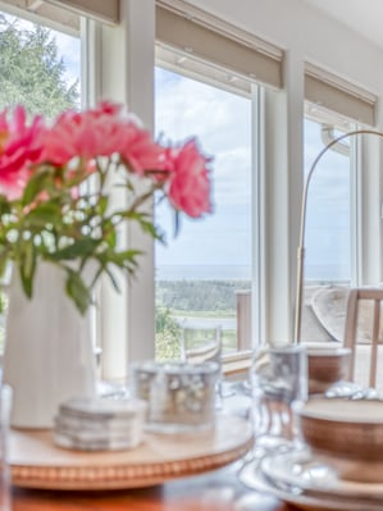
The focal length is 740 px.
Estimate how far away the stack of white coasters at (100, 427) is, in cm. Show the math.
Endpoints: (54, 422), (144, 425)
True size ≈ 11.4 cm
Size in the image = √((144 - 54)² + (425 - 422)²) = 90 px
Distance = focal length · true size / size in the image = 740 · 11.4 / 90 = 93.7 cm
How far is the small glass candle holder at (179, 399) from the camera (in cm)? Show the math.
Endpoints: (130, 379), (218, 379)
True size ≈ 12.2 cm
Size in the image = 218 - 130 = 88 px
Distance = focal length · true size / size in the image = 740 · 12.2 / 88 = 102.6 cm
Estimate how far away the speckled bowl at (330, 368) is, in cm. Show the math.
Endpoints: (323, 343), (323, 393)
True size ≈ 9.3 cm
Size in the image = 393 - 343 = 50 px
Distance = focal length · true size / size in the image = 740 · 9.3 / 50 = 137.6 cm
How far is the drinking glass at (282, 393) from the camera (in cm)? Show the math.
Endpoints: (276, 345), (281, 450)
True size ≈ 15.9 cm
Size in the image = √((281 - 276)² + (450 - 345)²) = 105 px
Distance = focal length · true size / size in the image = 740 · 15.9 / 105 = 112.1 cm
